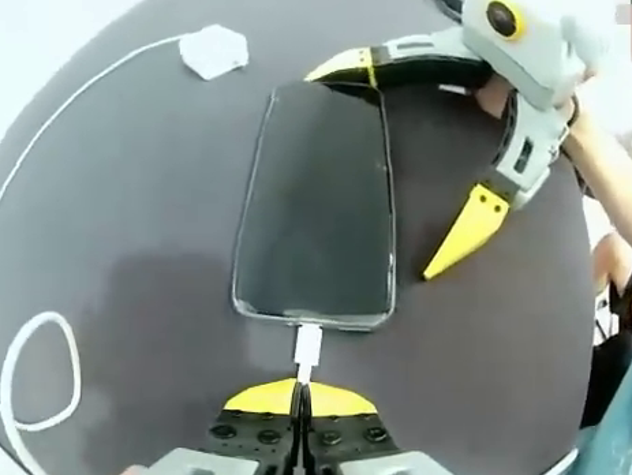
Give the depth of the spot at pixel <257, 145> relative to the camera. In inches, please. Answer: Roughly 6.6in.
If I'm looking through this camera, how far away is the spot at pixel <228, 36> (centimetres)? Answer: Depth: 19.3cm.
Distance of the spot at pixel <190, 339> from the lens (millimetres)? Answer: Roughly 124mm.
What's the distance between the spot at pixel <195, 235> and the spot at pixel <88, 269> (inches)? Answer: About 3.0in.
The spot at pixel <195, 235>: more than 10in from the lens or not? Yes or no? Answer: No
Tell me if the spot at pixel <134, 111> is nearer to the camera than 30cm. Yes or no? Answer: Yes
